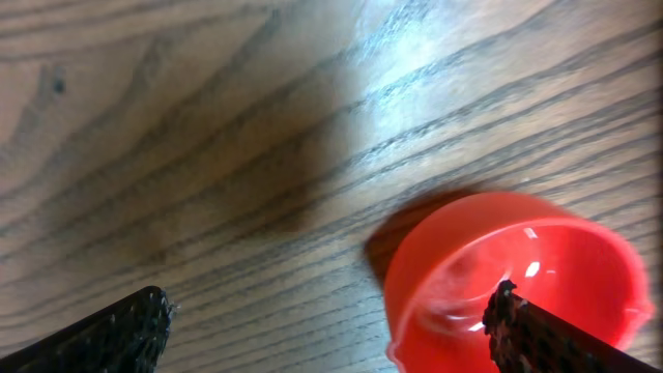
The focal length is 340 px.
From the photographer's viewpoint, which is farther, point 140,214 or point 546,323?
point 140,214

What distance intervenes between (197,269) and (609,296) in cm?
12.2

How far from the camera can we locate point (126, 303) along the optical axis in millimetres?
80

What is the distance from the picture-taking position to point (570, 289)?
0.334ft

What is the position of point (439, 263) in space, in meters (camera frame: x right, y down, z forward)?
(0.026, 0.018, 0.081)

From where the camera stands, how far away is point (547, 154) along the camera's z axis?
0.107m

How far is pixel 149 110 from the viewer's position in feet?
0.320

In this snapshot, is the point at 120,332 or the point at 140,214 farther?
the point at 140,214

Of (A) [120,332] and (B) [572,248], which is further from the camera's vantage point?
(B) [572,248]

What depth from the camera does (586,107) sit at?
0.340ft

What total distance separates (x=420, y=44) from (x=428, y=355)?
0.308ft

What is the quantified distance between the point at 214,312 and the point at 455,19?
120mm

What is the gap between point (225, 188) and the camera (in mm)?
104

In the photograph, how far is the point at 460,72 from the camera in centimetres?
9.9

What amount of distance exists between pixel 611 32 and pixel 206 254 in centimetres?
14.1

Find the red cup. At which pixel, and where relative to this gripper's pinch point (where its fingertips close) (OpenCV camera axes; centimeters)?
(519, 270), offset (6.3, -0.6, 1.6)

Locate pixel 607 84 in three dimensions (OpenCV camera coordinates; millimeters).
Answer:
(84, -31, 102)

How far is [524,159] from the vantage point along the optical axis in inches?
4.20
